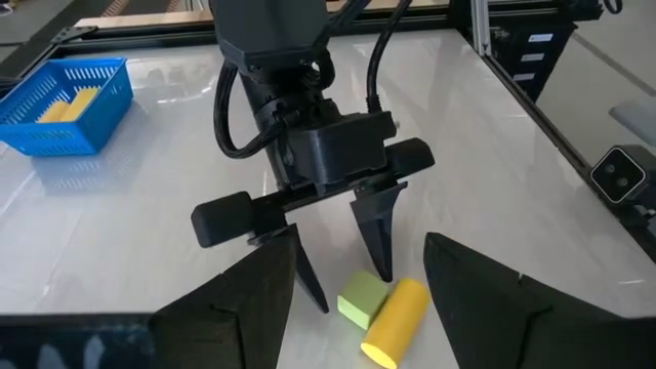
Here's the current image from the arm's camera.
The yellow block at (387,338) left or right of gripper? right
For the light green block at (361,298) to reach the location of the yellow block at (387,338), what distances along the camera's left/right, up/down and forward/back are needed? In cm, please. right by 1.7, down by 2.3, back by 1.6
